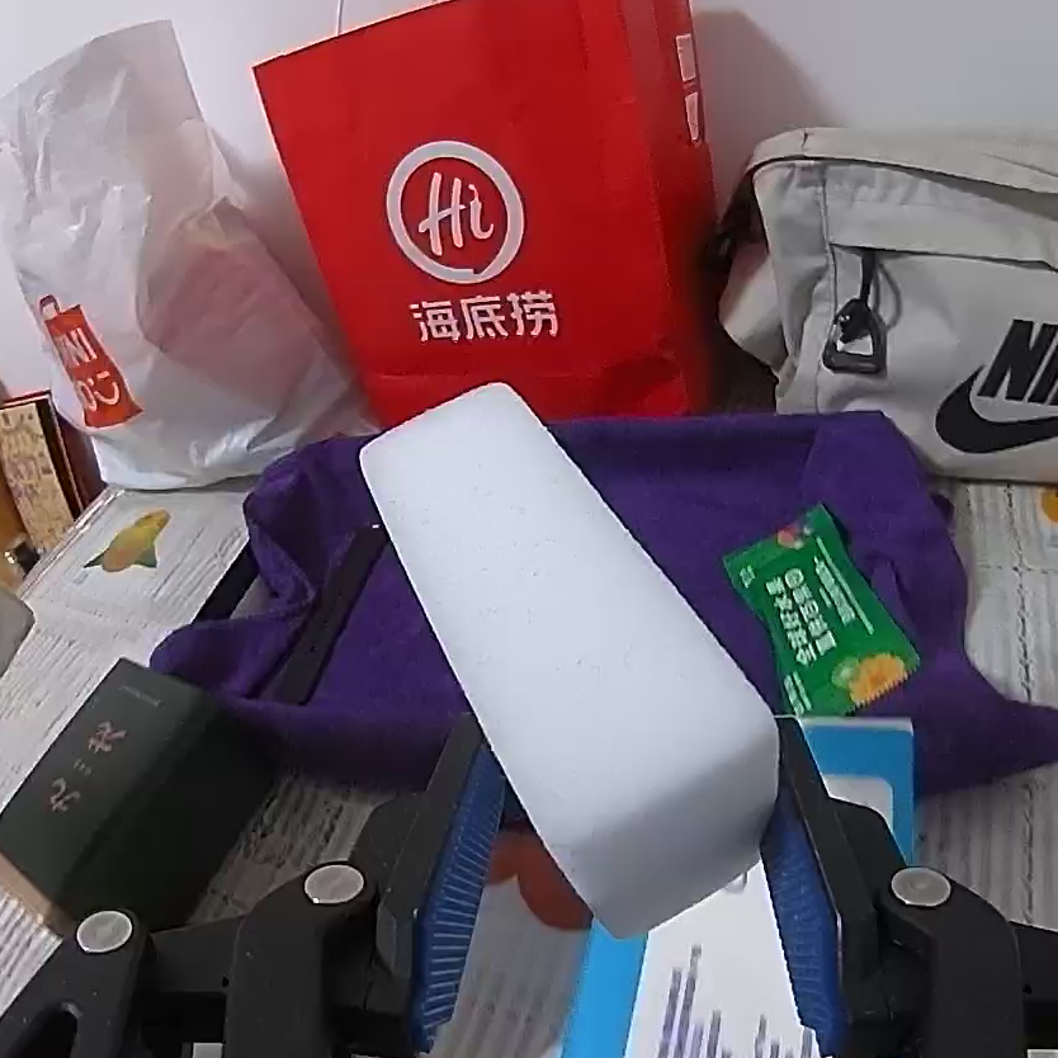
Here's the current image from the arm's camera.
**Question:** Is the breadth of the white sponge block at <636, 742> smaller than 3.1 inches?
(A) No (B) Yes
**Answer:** B

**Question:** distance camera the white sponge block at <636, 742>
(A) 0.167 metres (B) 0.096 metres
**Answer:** B

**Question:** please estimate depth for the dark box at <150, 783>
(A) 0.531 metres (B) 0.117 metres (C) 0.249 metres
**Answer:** C

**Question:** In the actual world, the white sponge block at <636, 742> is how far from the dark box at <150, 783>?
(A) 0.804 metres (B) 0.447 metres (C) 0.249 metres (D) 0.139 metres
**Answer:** C

